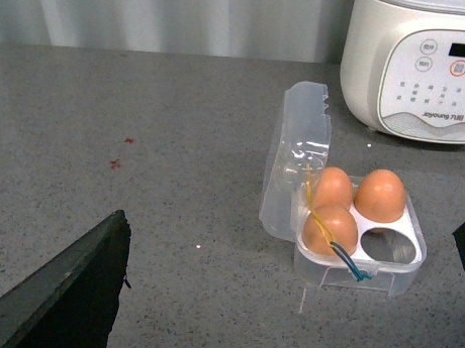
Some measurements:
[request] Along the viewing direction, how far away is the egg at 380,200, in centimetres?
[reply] 32.1 cm
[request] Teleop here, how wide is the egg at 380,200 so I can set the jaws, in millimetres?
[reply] 40 mm
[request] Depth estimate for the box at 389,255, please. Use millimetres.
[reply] 315 mm
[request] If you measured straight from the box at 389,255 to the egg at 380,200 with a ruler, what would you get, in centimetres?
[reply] 4.3 cm
